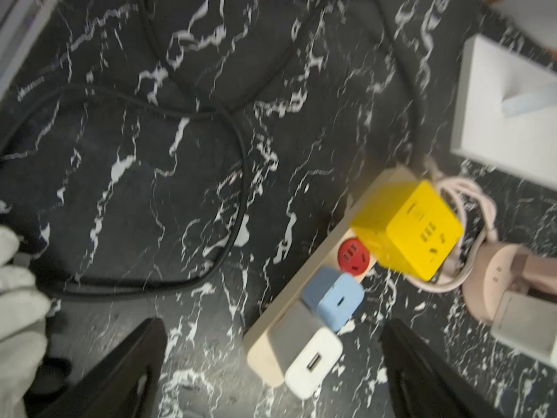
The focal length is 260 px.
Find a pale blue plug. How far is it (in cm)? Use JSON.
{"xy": [333, 293], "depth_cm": 21.2}
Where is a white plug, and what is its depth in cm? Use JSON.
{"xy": [539, 327], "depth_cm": 26.2}
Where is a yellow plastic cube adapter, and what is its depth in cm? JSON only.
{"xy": [407, 226], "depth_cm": 21.0}
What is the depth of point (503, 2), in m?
0.39
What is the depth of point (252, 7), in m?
0.29
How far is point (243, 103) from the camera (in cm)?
27.8
